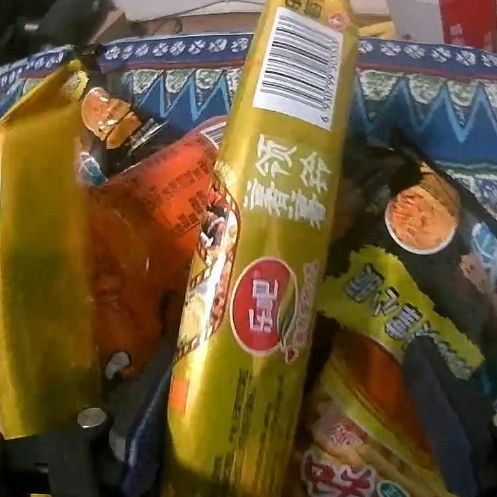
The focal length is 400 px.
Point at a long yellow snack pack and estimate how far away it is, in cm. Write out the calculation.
Pixel: (266, 225)
Edge pixels: (186, 291), (314, 313)
Size in pixels = sqrt((314 - 186)**2 + (313 - 291)**2) = 130 px
Real size ~ 3.0 cm
Distance from the camera = focal length * real size / size in pixels = 400 * 3.0 / 130 = 9.2 cm
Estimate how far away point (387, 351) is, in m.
0.12
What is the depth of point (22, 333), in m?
0.08
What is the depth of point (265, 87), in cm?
9.1
